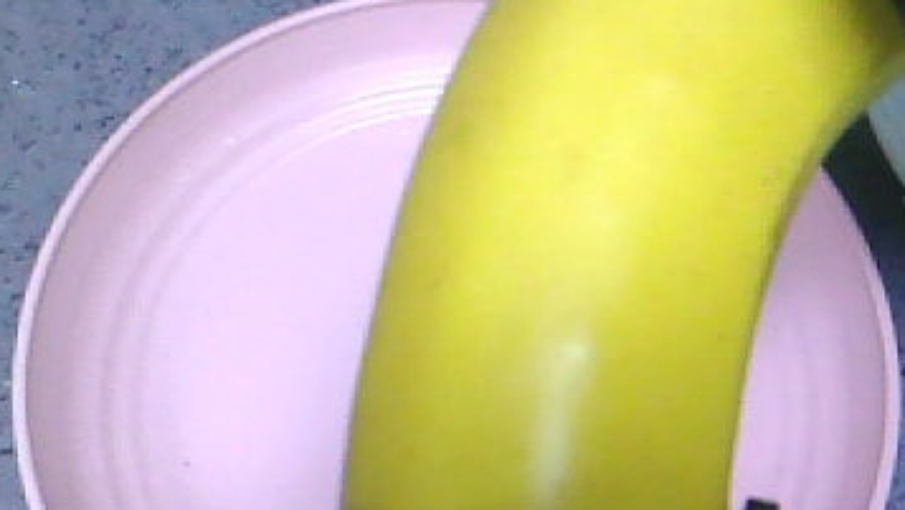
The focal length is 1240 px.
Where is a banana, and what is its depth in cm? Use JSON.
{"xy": [693, 31], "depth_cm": 11.7}
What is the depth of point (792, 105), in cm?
12.2
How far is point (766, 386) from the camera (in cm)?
30.5
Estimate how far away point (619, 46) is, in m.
0.116
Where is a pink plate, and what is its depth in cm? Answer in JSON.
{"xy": [209, 265], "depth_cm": 30.5}
